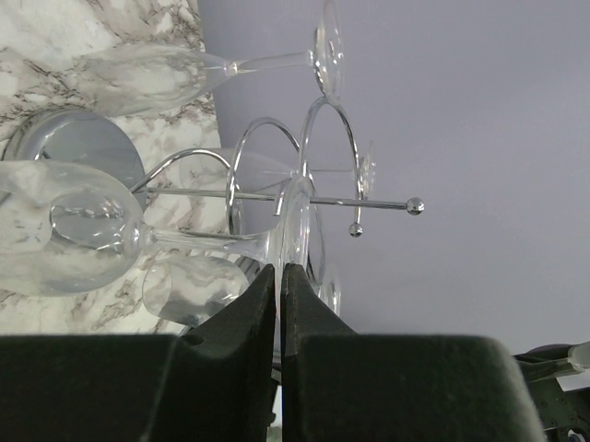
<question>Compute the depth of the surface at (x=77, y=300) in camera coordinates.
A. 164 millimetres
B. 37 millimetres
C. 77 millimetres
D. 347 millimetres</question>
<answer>D.</answer>
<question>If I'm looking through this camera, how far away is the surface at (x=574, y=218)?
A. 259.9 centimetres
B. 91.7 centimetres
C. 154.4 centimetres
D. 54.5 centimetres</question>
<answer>D.</answer>
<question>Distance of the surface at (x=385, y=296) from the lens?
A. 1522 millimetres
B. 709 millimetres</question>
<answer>B.</answer>
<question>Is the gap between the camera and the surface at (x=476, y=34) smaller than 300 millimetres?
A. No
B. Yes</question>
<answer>A.</answer>
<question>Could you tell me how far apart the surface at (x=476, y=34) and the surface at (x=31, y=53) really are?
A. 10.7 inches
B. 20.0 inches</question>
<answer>B.</answer>
